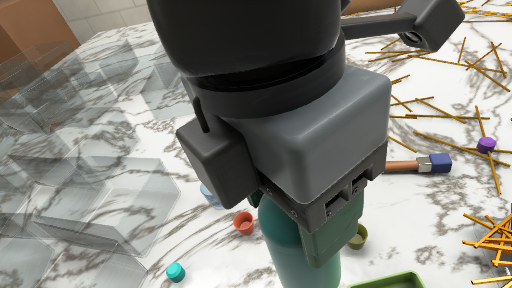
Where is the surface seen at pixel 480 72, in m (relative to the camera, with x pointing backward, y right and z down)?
(-0.653, 0.506, -0.161)

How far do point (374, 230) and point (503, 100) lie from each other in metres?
0.405

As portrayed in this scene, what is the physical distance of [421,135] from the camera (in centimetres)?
54.9

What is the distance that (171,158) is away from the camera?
0.676 metres

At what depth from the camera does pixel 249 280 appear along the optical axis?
42.3cm

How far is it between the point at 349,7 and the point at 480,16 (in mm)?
396

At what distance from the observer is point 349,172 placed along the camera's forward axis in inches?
4.85

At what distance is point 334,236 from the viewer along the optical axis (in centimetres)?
16.0

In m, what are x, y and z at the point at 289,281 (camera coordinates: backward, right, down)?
(-0.224, 0.026, 0.106)

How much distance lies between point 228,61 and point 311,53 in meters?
0.028

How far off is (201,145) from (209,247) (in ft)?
1.311

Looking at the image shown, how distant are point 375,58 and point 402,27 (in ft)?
2.380

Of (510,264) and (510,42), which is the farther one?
(510,42)

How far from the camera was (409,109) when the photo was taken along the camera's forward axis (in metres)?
0.612

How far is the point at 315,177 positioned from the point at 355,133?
0.075ft

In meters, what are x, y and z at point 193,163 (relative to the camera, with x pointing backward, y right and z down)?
(-0.137, -0.030, 0.009)

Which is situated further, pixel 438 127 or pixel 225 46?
pixel 438 127

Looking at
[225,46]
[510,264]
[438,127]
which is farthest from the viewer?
[438,127]

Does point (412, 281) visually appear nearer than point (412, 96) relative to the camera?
Yes

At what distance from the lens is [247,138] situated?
4.75 inches

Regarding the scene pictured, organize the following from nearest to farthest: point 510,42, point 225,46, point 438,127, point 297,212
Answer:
point 225,46, point 297,212, point 438,127, point 510,42

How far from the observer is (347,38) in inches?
5.36

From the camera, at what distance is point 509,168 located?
1.518 feet
